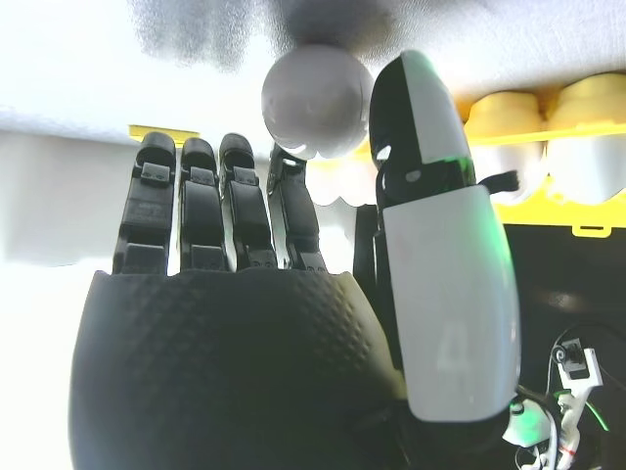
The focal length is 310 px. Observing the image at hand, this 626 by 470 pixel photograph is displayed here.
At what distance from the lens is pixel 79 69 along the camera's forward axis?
0.15 meters

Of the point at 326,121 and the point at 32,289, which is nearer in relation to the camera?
the point at 326,121

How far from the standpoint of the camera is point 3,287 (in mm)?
272

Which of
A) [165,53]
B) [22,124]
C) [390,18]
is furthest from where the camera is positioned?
[22,124]

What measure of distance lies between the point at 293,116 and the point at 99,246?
0.31 meters

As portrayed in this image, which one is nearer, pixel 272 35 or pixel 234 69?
pixel 272 35

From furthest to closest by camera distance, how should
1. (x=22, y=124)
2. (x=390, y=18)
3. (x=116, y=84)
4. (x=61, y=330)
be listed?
(x=61, y=330)
(x=22, y=124)
(x=116, y=84)
(x=390, y=18)

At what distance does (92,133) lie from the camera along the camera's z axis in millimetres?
271

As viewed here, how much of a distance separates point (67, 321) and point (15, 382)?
0.07 meters

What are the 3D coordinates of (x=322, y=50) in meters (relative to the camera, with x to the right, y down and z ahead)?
(0.002, -0.069, 0.109)

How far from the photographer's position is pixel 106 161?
12.39 inches

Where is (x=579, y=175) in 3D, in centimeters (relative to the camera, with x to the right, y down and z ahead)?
(13.2, -3.4, 14.9)

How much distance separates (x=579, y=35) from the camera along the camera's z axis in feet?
0.35

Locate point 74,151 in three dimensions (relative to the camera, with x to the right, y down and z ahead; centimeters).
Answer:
(-23.7, -9.1, 29.5)

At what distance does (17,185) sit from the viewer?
0.27 m

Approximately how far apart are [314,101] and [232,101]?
0.11 m

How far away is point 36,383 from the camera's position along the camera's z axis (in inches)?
11.43

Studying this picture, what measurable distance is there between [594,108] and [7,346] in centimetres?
46.7

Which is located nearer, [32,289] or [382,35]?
[382,35]

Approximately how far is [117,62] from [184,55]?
3.5 cm

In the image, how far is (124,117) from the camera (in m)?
0.23

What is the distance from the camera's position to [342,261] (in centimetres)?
53.0

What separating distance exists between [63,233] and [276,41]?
30.1 cm
